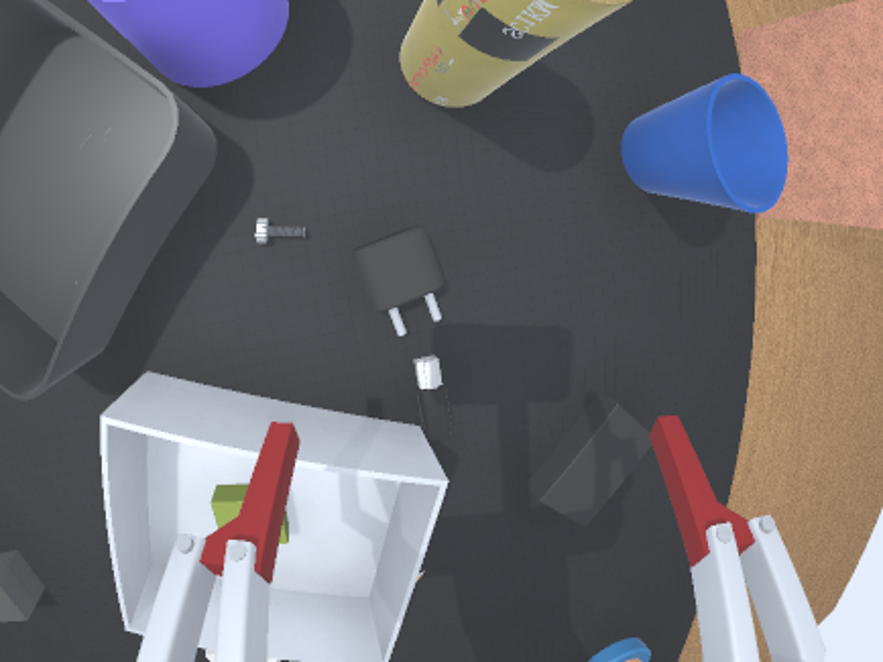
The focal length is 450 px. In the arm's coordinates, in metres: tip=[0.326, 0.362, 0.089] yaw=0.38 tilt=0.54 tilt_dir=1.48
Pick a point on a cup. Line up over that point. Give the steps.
Cup: at (686, 151)
Spot straight below the gripper: (404, 336)
Offset right in the image ≈ 0.125 m
Offset up in the image ≈ 0.099 m
Image right, in the arm's axes = (cos(yaw), sin(yaw)) = (cos(0.38), sin(0.38)) = (0.929, 0.371)
Image up, in the arm's axes = (-sin(yaw), cos(yaw)) = (-0.371, 0.929)
Move = offset right × image right + offset up × image up = 0.125 × (0.929, 0.371) + 0.099 × (-0.371, 0.929) = (0.079, 0.138) m
Goal = tip + move = (0.326, 0.362) + (0.079, 0.138) = (0.405, 0.500) m
Distance to move = √(0.079² + 0.138²) = 0.159 m
Lined up already (within 0.02 m)? 0.159 ≥ 0.02, so no
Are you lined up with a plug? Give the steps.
Plug: at (432, 398)
Spot straight below the gripper: (404, 336)
Offset right in the image ≈ 0.012 m
Offset up in the image ≈ -0.030 m
Image right, in the arm's axes = (cos(yaw), sin(yaw)) = (cos(0.38), sin(0.38)) = (0.929, 0.371)
Image up, in the arm's axes = (-sin(yaw), cos(yaw)) = (-0.371, 0.929)
Move = offset right × image right + offset up × image up = 0.012 × (0.929, 0.371) + (-0.030) × (-0.371, 0.929) = (0.022, -0.023) m
Goal = tip + move = (0.326, 0.362) + (0.022, -0.023) = (0.348, 0.339) m
Distance to move = √(0.022² + (-0.023)²) = 0.032 m
Lined up (within 0.02 m)? 0.032 ≥ 0.02, so no
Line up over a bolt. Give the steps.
Bolt: at (275, 231)
Spot straight below the gripper: (404, 336)
Offset right in the image ≈ -0.062 m
Offset up in the image ≈ 0.057 m
Image right, in the arm's axes = (cos(yaw), sin(yaw)) = (cos(0.38), sin(0.38)) = (0.929, 0.371)
Image up, in the arm's axes = (-sin(yaw), cos(yaw)) = (-0.371, 0.929)
Move = offset right × image right + offset up × image up = -0.062 × (0.929, 0.371) + 0.057 × (-0.371, 0.929) = (-0.079, 0.030) m
Goal = tip + move = (0.326, 0.362) + (-0.079, 0.030) = (0.247, 0.392) m
Distance to move = √((-0.079)² + 0.030²) = 0.085 m
Lined up already (within 0.02 m)? 0.085 ≥ 0.02, so no
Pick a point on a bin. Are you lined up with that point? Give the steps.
Bin: at (328, 516)
Spot straight below the gripper: (404, 336)
Offset right in the image ≈ -0.051 m
Offset up in the image ≈ -0.103 m
Image right, in the arm's axes = (cos(yaw), sin(yaw)) = (cos(0.38), sin(0.38)) = (0.929, 0.371)
Image up, in the arm's axes = (-sin(yaw), cos(yaw)) = (-0.371, 0.929)
Move = offset right × image right + offset up × image up = -0.051 × (0.929, 0.371) + (-0.103) × (-0.371, 0.929) = (-0.009, -0.115) m
Goal = tip + move = (0.326, 0.362) + (-0.009, -0.115) = (0.317, 0.247) m
Distance to move = √((-0.009)² + (-0.115)²) = 0.115 m
Lined up (within 0.02 m)? 0.115 ≥ 0.02, so no
